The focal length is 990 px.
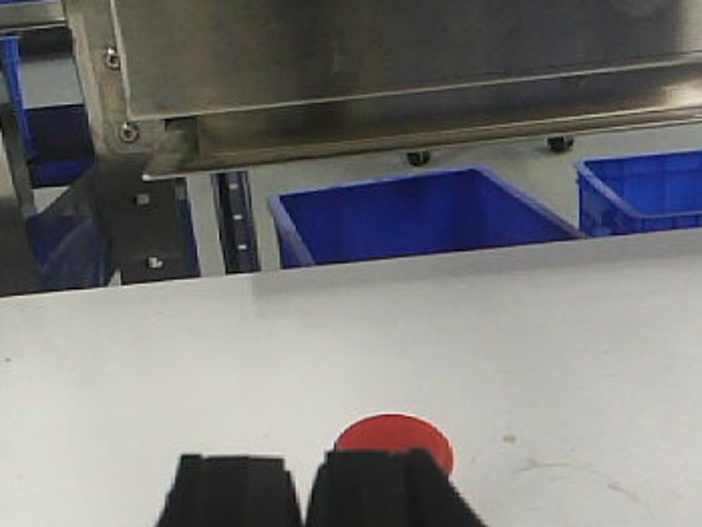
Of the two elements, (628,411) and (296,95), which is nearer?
(628,411)

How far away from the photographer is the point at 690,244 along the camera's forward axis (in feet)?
1.79

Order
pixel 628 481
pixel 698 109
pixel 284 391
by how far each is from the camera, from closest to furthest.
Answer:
1. pixel 628 481
2. pixel 284 391
3. pixel 698 109

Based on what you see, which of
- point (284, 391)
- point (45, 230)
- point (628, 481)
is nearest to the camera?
point (628, 481)

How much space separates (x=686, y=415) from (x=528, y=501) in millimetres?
88

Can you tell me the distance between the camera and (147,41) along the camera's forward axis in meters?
0.48

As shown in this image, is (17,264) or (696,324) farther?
(17,264)

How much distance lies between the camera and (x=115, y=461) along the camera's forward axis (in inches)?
16.31

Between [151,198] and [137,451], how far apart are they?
0.29 m

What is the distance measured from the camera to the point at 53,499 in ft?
1.29

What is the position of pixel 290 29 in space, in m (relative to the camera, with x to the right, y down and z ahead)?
(-0.030, -0.115, 0.485)

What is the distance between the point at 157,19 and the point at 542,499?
28.7 centimetres

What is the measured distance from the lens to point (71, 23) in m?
0.61

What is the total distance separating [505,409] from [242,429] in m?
0.11

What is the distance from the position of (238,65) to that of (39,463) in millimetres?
213

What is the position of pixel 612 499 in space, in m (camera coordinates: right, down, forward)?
(0.096, 0.087, 0.372)

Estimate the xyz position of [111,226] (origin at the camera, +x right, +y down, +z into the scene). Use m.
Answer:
(-0.166, -0.025, 0.678)

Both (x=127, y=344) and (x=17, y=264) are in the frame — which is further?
(x=17, y=264)

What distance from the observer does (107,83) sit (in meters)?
0.63

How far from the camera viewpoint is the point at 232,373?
471 mm

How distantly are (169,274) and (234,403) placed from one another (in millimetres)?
273

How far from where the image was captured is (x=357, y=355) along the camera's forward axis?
476 millimetres

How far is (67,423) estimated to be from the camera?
445 millimetres
